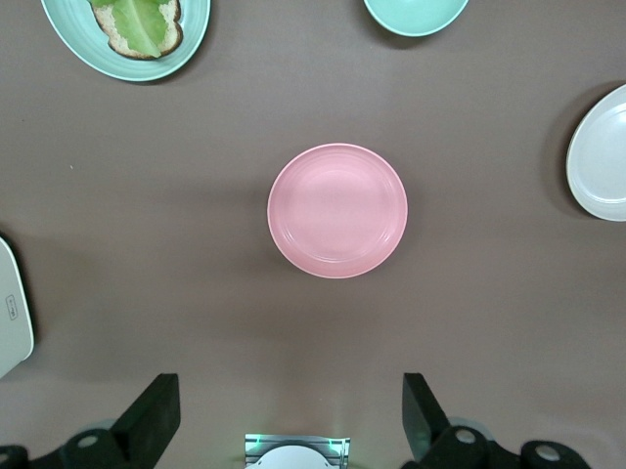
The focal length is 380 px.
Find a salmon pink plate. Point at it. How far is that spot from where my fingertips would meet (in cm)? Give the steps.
Where the fingertips would meet: at (292, 381), depth ≈ 16.4 cm
Salmon pink plate: at (337, 209), depth ≈ 55.6 cm
Ahead = object depth - fingertip depth = 55.6 - 16.4 = 39.2 cm
Right of the fingertips ≈ 4.2 cm
Down from the fingertips ≈ -10.5 cm
Straight-line distance = √(ahead² + right² + down²) = √(39.2² + 4.2² + (-10.5)²) = 40.8 cm
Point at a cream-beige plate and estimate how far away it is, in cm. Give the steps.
Pixel: (602, 166)
Opposite edges: (596, 104), (596, 216)
Apparent size = 216 - 104 = 112 px
Physical size ≈ 15.9 cm
Distance = focal length · physical size / apparent size = 380 · 15.9 / 112 = 53.9 cm
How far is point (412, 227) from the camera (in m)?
0.57
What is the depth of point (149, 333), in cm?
61.9
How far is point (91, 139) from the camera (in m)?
0.52
